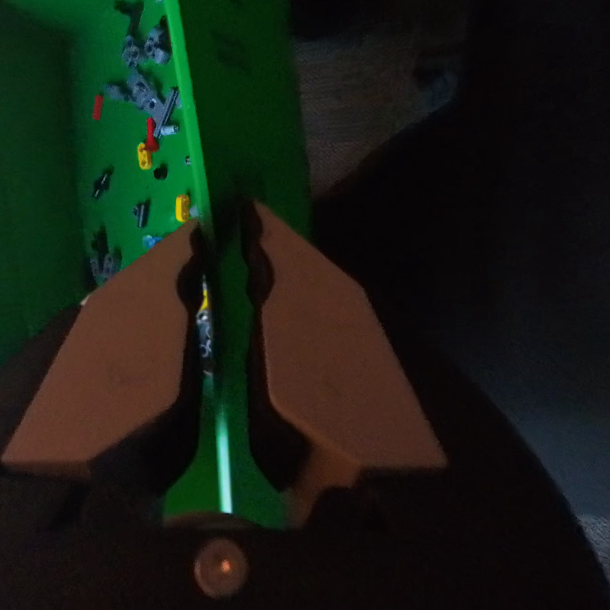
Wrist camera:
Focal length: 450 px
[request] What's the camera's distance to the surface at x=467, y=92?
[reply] 201 millimeters.
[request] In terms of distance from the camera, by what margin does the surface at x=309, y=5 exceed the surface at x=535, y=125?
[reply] 413 millimeters.
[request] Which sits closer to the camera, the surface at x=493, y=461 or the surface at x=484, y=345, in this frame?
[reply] The surface at x=493, y=461.
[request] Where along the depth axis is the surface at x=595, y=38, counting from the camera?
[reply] 166 millimeters.
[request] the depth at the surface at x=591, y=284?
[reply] 187 millimeters.
